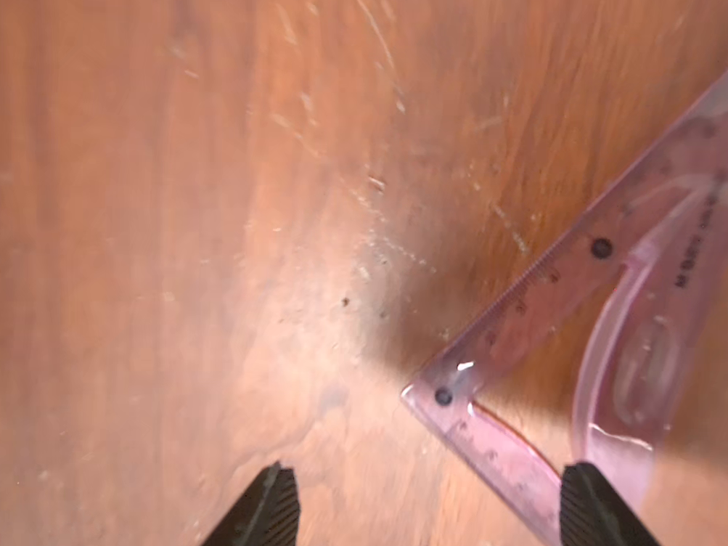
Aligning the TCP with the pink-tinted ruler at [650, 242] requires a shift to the right.
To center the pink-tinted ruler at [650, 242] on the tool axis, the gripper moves 4 cm to the right and 4 cm up.
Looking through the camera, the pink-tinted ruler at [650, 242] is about 10 cm away.
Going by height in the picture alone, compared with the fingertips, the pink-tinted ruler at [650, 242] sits higher.
